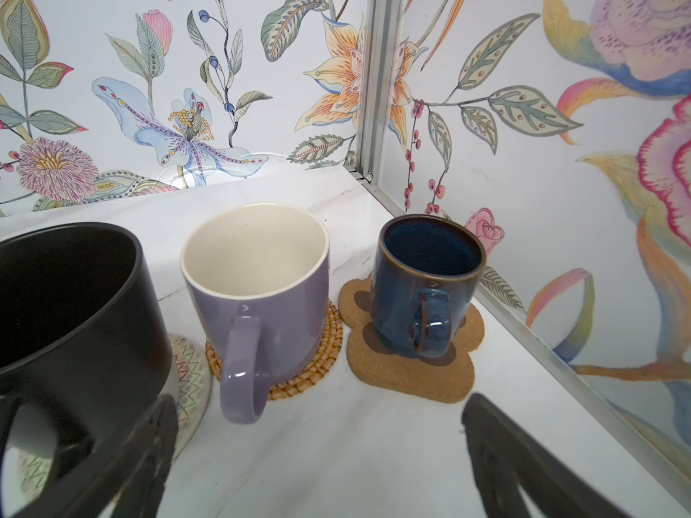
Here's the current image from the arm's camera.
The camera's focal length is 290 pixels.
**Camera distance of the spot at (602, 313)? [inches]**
~10.2 inches

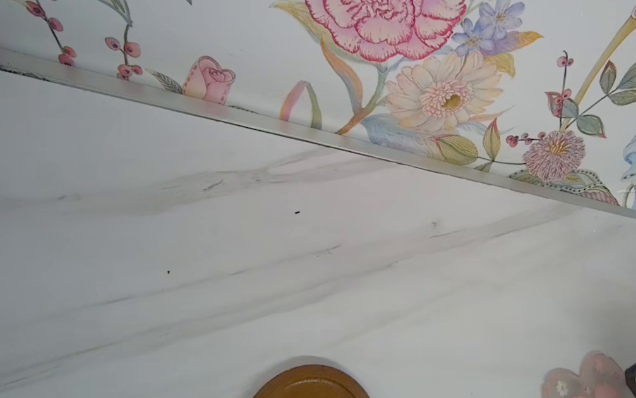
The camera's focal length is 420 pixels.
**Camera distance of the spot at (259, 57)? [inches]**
~19.6 inches

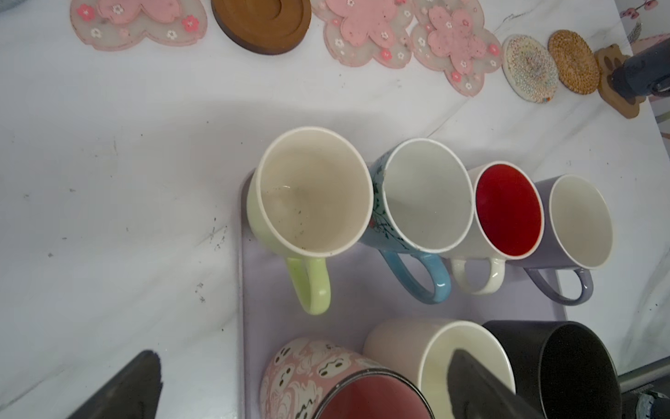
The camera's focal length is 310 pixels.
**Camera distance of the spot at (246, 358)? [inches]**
~10.4 inches

